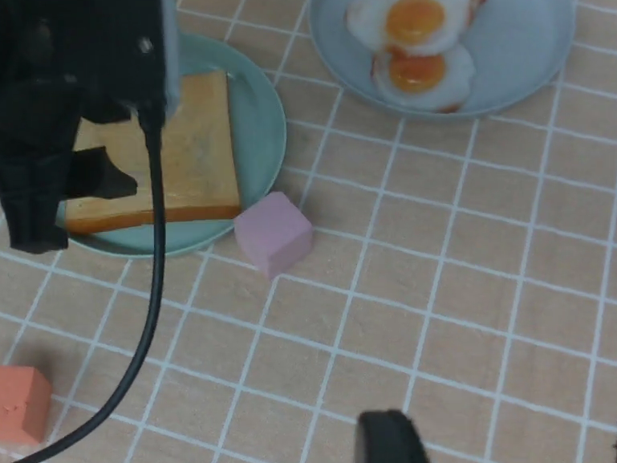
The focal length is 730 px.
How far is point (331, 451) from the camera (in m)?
0.42
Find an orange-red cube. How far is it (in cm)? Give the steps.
Pixel: (7, 406)
Edge pixels: (4, 444), (12, 365)
Size in pixels = √((12 − 4)² + (444 − 365)²) = 79 px
True size ≈ 4.6 cm
Distance from the camera = focal length × true size / size in pixels = 730 × 4.6 / 79 = 42.5 cm
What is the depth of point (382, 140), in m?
0.51
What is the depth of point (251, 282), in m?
0.47
